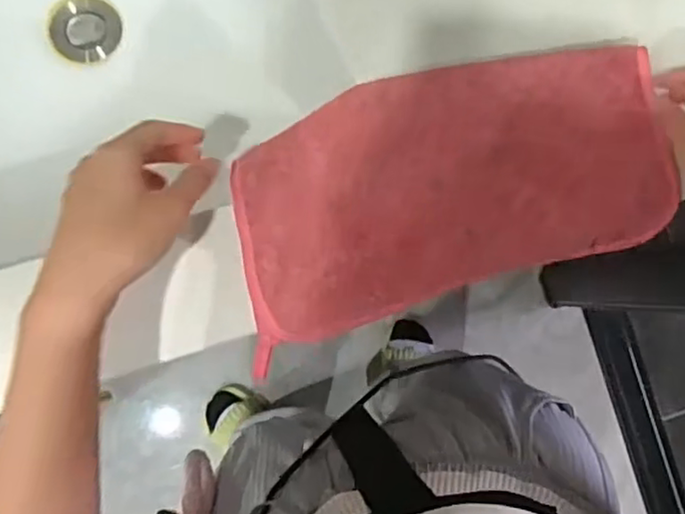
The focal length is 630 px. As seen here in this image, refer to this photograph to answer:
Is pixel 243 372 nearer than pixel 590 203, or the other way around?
pixel 590 203

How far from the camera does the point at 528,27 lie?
41.5 cm

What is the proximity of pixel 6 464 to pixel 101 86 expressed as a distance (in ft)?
1.310

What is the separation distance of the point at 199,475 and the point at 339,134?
1.132 ft

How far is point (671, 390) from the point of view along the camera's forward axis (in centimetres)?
117.9

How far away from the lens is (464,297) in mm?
1234

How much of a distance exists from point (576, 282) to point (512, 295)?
131mm

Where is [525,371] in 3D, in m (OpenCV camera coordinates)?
(0.369, 0.232, 1.238)

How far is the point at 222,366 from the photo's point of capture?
4.103 feet

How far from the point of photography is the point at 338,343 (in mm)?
1224

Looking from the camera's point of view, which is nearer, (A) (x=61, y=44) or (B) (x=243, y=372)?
(A) (x=61, y=44)

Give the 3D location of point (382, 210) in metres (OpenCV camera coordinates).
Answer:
(0.027, -0.029, 0.402)

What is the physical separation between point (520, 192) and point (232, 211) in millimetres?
185

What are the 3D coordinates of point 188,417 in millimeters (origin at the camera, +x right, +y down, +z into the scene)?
(-265, 286, 1237)

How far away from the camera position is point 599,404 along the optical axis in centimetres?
121.0

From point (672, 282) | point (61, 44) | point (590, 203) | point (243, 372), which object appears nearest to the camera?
point (590, 203)

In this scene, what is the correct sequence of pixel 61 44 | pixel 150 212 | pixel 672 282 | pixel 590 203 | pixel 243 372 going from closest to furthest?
1. pixel 150 212
2. pixel 590 203
3. pixel 61 44
4. pixel 672 282
5. pixel 243 372

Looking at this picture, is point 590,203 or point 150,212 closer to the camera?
point 150,212

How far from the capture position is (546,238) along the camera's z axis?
15.70 inches

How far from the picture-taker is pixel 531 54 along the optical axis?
0.406 metres

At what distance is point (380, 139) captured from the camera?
40.5 centimetres

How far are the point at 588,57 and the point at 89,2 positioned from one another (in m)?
0.439

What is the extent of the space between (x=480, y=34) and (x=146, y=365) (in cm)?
96.6
